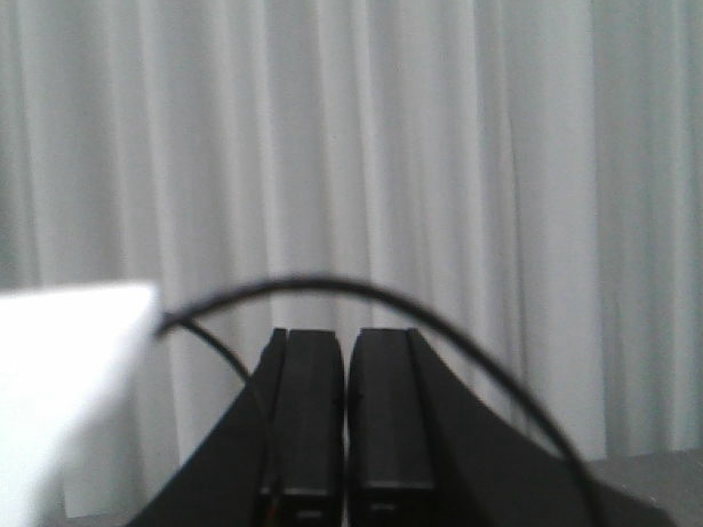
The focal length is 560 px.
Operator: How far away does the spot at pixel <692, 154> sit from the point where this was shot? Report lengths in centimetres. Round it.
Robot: 73 cm
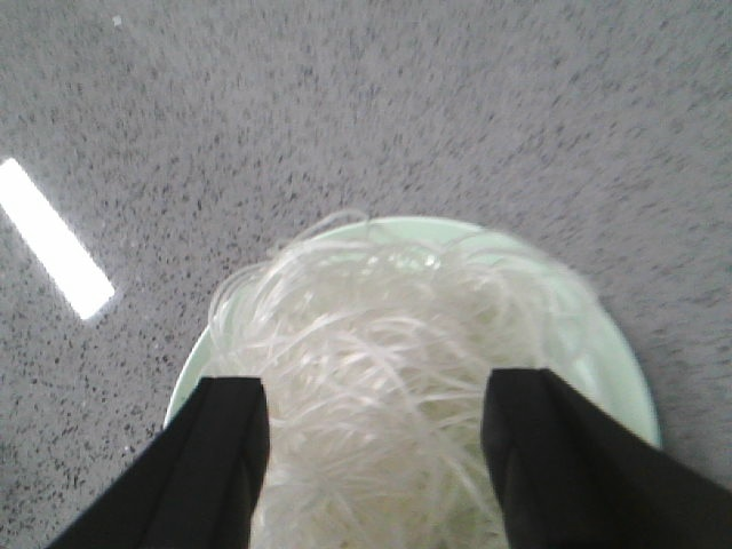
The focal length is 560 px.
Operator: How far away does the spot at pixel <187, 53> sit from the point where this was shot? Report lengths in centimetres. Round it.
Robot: 34 cm
